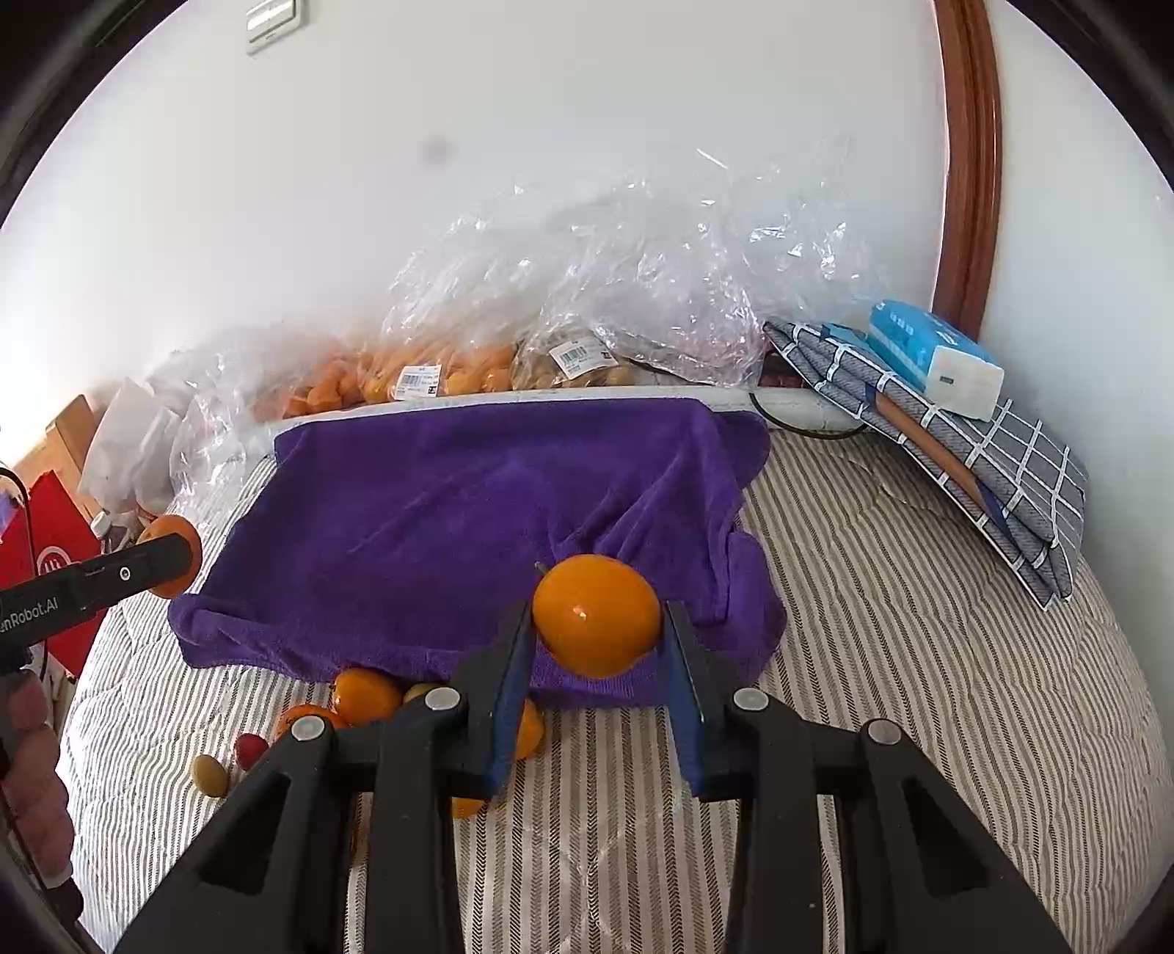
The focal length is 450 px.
<question>i need to know: does the purple towel at (389, 541) go farther from the camera or closer to the camera when it's moved to the smooth orange-yellow fruit at (365, 697)?</question>
<answer>Closer</answer>
<question>Is a finger opening of 40 millimetres too small for the smooth orange fruit at (596, 614)? True or false?</question>
<answer>False</answer>
<question>Locate the smooth orange fruit at (596, 614) first; is the purple towel at (389, 541) on its left or right side in the image?</question>
<answer>Left</answer>
<question>Using the purple towel at (389, 541) as the baseline, is the smooth orange fruit at (596, 614) farther from the camera or closer to it?</question>
<answer>Closer</answer>
<question>Going by the photo, to move the smooth orange-yellow fruit at (365, 697) to where the smooth orange fruit at (596, 614) is, would you go right or left?</question>
<answer>Right</answer>
<question>can you tell me if the purple towel at (389, 541) is down or up from the smooth orange-yellow fruit at (365, 697) in the picture?</question>
<answer>Up</answer>
